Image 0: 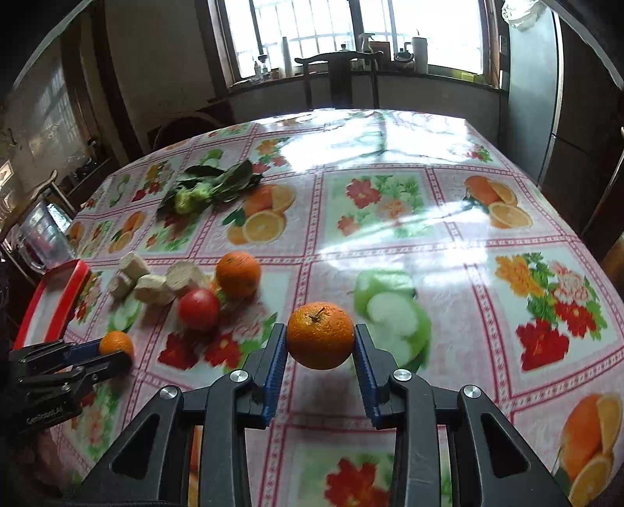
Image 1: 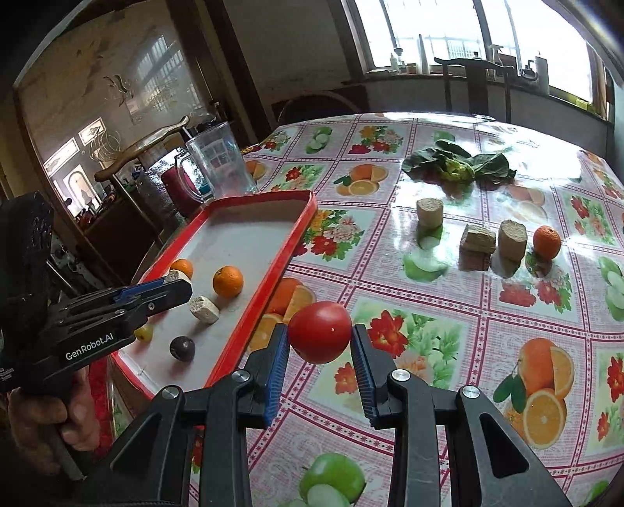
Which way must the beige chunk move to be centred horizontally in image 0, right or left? Right.
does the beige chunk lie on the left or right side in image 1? Right.
